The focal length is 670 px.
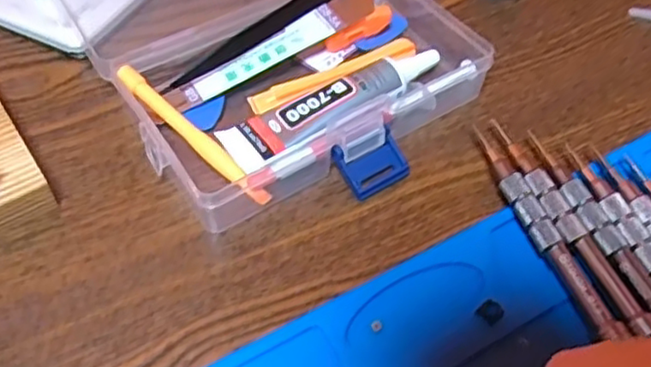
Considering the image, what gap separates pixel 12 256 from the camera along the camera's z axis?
249 mm

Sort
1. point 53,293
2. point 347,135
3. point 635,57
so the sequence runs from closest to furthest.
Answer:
point 53,293
point 347,135
point 635,57

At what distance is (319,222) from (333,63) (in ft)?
0.287

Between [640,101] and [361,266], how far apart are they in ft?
0.532

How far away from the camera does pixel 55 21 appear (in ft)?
1.034

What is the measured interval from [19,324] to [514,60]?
24.2 centimetres

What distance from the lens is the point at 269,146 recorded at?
0.270 m

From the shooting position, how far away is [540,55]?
0.326 m

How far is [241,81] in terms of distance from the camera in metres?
0.297

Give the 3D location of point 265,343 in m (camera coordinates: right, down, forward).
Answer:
(-0.020, 0.055, 0.231)

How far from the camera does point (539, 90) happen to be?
0.313 m

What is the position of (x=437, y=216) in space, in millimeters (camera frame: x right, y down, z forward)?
(44, 13, 266)

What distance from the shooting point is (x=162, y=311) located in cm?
23.8

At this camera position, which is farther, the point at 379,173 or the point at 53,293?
the point at 379,173

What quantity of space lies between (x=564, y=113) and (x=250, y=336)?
0.174m

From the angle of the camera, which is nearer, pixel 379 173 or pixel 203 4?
pixel 379 173

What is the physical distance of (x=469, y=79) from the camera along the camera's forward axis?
1.016ft

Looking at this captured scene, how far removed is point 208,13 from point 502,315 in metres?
0.203

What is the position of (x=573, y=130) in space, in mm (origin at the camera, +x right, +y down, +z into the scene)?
(110, -23, 297)

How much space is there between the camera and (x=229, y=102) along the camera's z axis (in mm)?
299

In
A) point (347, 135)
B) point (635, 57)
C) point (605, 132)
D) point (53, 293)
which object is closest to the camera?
point (53, 293)

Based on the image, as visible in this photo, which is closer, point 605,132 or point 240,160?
point 240,160

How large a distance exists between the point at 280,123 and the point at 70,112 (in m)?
0.094
